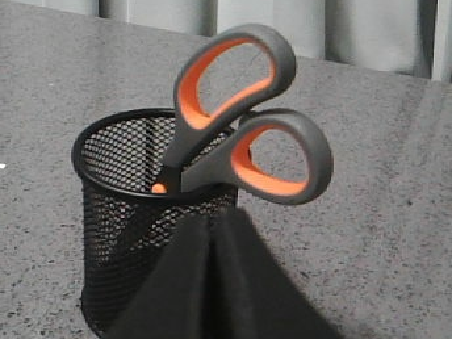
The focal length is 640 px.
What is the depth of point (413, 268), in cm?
39.8
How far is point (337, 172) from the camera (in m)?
0.496
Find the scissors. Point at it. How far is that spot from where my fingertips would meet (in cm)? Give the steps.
Where the fingertips would meet: at (219, 259), depth ≈ 11.7 cm
Scissors: at (229, 164), depth ≈ 27.0 cm
Forward = object depth - fingertip depth = 27.0 - 11.7 = 15.3 cm
Right of the fingertips ≈ 0.5 cm
Down from the fingertips ≈ 0.2 cm
Straight-line distance = √(forward² + right² + down²) = √(15.3² + 0.5² + 0.2²) = 15.3 cm
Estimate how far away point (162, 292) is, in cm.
8.5
